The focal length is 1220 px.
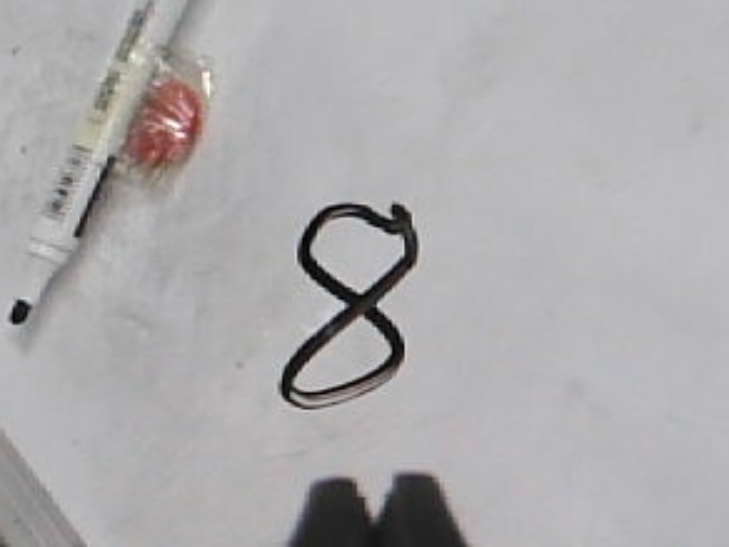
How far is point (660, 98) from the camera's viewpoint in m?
0.328

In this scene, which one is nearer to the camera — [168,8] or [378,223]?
[378,223]

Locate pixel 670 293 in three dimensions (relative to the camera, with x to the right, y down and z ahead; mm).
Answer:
(78, 5, 312)

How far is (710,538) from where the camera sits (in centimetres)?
29.2

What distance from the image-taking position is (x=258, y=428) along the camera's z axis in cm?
35.0

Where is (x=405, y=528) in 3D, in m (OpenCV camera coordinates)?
(0.003, 0.021, 0.100)

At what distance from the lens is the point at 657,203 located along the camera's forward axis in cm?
32.0

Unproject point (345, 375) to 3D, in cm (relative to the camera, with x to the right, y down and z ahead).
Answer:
(-0.5, 2.9, 34.4)

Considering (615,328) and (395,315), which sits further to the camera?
(395,315)

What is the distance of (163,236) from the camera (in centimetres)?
38.2

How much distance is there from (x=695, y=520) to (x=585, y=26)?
0.455 feet

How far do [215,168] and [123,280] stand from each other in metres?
0.045

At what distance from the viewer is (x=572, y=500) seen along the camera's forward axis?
0.308m

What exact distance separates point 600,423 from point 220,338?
117 mm

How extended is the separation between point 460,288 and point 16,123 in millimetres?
177

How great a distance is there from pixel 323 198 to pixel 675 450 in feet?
0.415

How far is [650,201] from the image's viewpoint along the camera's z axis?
321 mm

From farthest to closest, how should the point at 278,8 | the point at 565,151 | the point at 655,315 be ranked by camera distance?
the point at 278,8, the point at 565,151, the point at 655,315

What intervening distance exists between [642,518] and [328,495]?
0.694ft

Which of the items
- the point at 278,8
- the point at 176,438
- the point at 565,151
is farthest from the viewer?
the point at 278,8

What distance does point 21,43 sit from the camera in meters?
0.429

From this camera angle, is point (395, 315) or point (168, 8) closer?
point (395, 315)

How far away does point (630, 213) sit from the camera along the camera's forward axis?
0.322 metres
